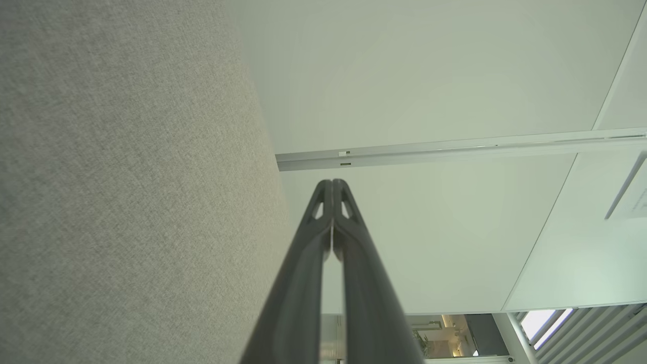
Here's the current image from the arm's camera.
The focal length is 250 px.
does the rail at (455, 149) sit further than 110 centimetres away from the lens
no
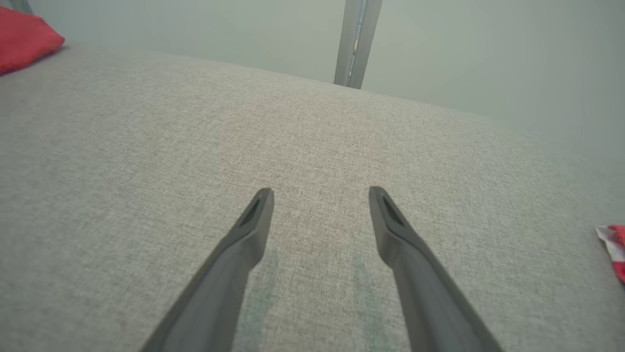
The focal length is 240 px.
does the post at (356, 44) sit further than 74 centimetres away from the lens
no
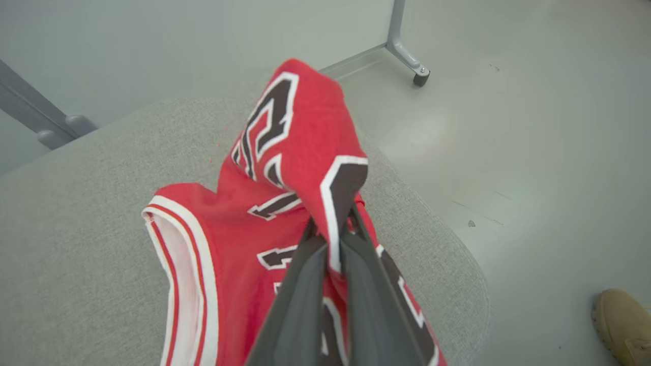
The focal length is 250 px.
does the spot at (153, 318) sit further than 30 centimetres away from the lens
no
